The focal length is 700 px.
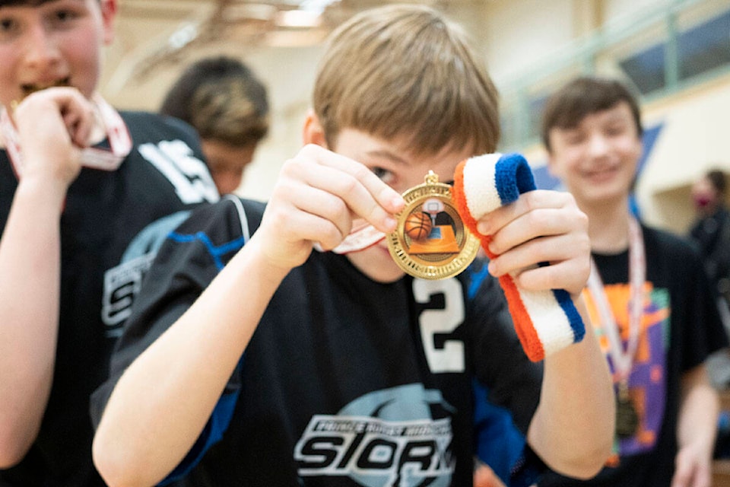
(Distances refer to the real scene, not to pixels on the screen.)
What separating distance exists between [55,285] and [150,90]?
17.5 m

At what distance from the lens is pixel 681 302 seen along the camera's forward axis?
2.57 metres

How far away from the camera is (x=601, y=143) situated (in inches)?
105

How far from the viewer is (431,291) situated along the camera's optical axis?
57.9 inches

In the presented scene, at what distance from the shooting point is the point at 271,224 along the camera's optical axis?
3.35 ft

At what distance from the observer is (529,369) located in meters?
1.40

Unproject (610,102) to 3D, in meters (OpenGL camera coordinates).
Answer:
(0.96, 0.55, -2.75)

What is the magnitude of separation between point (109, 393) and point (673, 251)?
7.06 ft

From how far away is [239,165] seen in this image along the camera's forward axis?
2756 mm

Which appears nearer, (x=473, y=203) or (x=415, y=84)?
(x=473, y=203)

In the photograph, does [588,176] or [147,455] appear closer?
[147,455]

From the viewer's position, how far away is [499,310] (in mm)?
1470

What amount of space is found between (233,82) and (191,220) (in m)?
1.56

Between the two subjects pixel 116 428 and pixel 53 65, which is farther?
pixel 53 65

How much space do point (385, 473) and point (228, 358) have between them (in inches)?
17.5

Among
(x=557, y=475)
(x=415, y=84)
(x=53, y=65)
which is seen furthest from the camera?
(x=557, y=475)

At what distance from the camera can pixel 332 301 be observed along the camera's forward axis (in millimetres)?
1396

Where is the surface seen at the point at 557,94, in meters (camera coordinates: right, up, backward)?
(0.80, 0.62, -2.91)

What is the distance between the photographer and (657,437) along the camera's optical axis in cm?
242

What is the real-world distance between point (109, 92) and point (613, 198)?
16968mm

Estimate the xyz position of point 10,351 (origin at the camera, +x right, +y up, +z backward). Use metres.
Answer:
(-0.65, -0.20, -1.29)

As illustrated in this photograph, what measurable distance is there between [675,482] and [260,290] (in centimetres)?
182

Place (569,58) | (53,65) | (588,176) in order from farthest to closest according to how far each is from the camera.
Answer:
(569,58) > (588,176) > (53,65)
